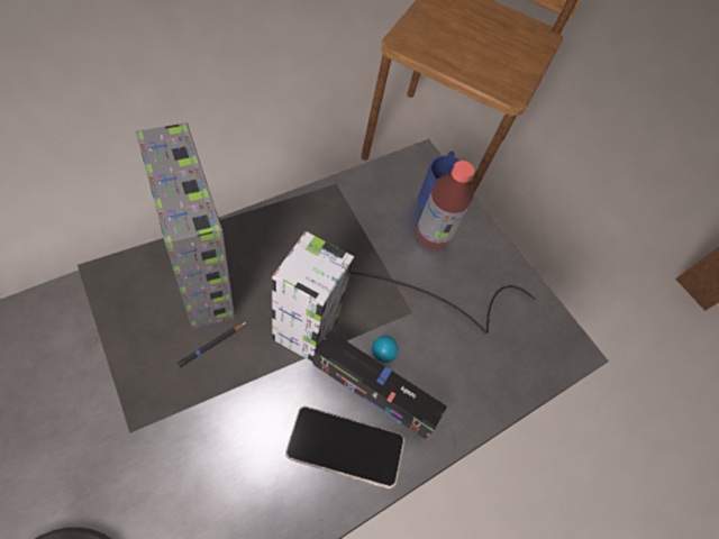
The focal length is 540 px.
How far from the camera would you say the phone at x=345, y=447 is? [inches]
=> 28.4
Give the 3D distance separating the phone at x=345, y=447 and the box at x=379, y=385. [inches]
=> 3.7
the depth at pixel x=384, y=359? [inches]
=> 30.4
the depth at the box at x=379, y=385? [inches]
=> 28.6
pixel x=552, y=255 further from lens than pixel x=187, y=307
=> yes
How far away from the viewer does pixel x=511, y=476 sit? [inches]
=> 55.2
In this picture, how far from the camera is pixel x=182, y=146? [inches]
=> 25.4
